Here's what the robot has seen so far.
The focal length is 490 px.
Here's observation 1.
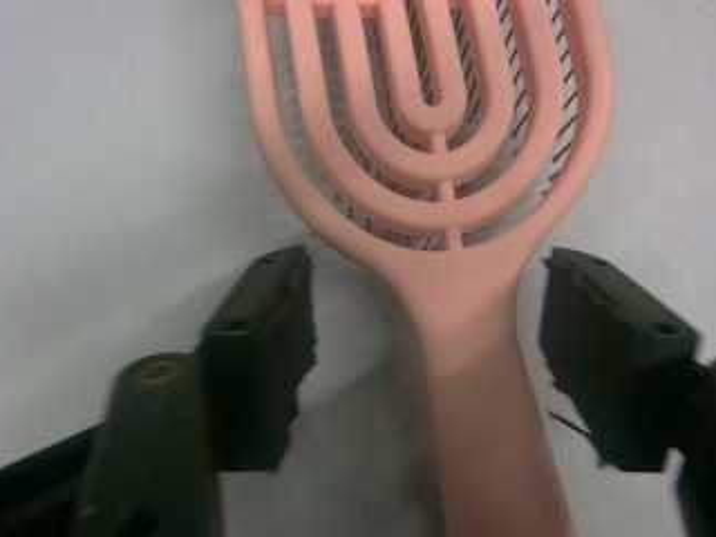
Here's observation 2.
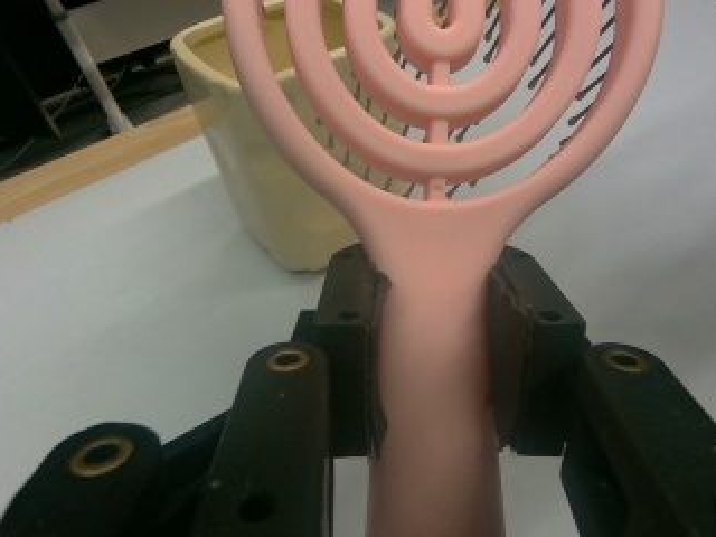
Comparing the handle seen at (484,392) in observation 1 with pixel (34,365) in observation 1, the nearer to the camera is the handle seen at (484,392) in observation 1.
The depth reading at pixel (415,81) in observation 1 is 3.4 in.
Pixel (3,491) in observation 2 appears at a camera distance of 8.1 in.
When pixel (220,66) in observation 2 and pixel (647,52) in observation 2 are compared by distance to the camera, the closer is pixel (647,52) in observation 2.
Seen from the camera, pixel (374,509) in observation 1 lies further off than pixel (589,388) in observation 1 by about 1.3 in.
